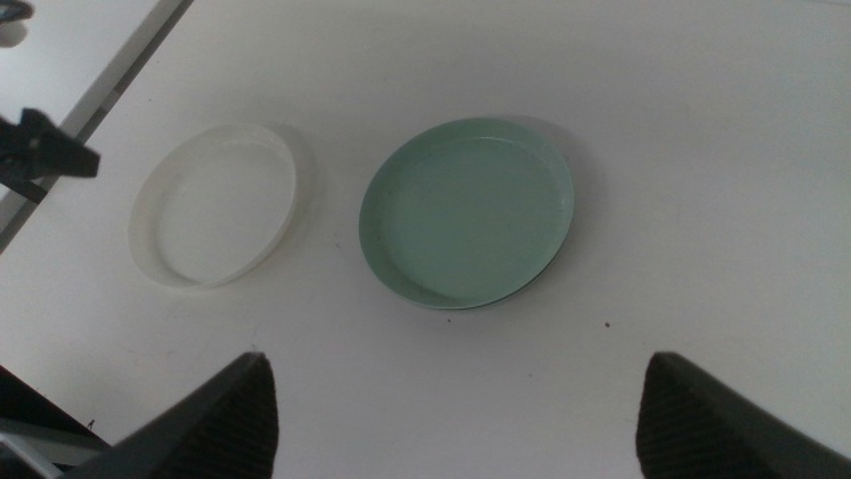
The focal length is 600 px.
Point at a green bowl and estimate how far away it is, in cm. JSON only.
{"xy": [468, 212], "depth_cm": 52.5}
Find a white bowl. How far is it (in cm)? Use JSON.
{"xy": [213, 201], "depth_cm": 62.2}
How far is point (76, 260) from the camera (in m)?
0.638
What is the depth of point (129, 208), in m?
0.651
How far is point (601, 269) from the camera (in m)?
0.476
